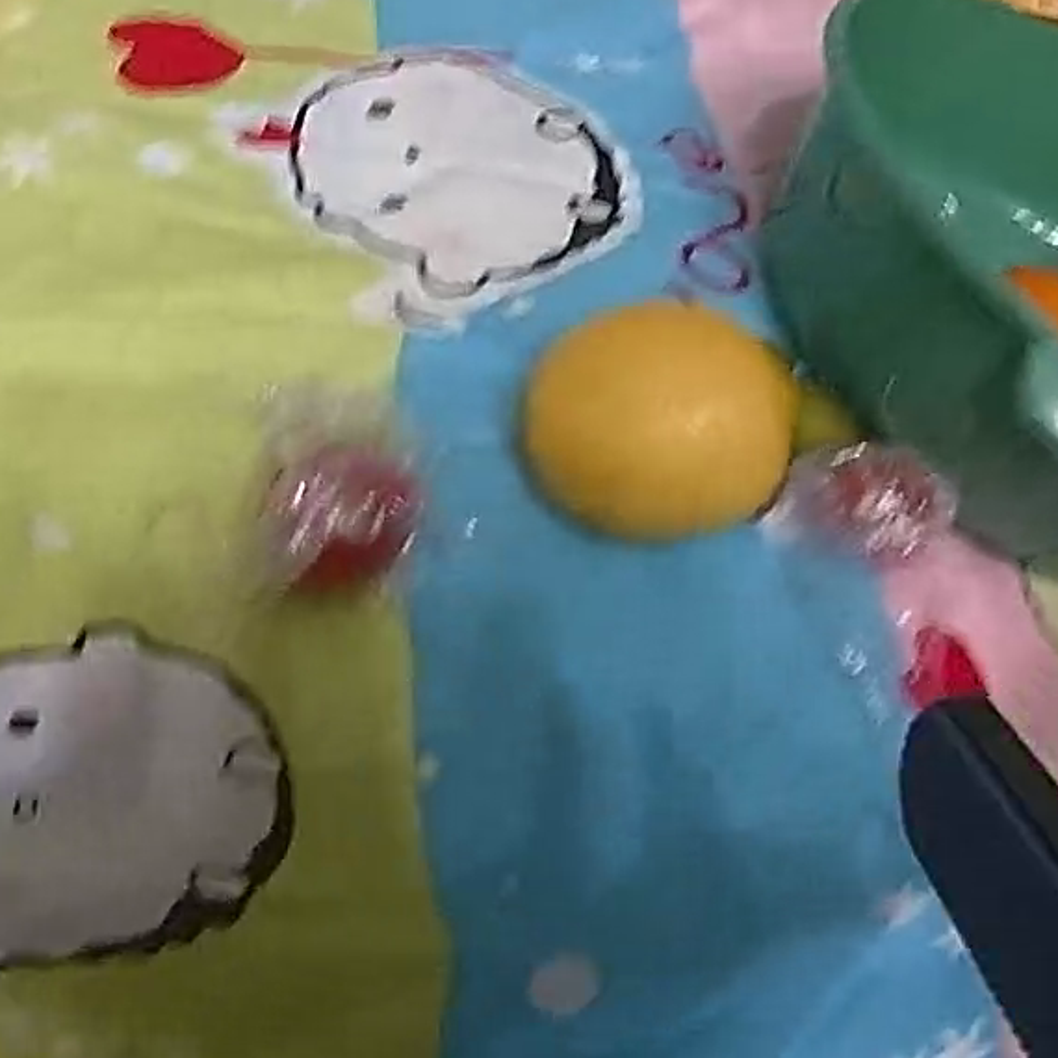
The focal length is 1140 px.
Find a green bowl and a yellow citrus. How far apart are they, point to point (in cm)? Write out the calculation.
Green bowl: pixel (921, 277), depth ≈ 24.6 cm
Yellow citrus: pixel (661, 420), depth ≈ 22.4 cm
Gap across the image ≈ 7.4 cm
Depth gap = 24.6 − 22.4 = 2.2 cm
Straight-line distance = √(gap across the image² + depth gap²) = √(7.4² + 2.2²) = 7.7 cm
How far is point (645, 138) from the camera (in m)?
0.360
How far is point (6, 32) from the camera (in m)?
0.310
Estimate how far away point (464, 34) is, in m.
0.372
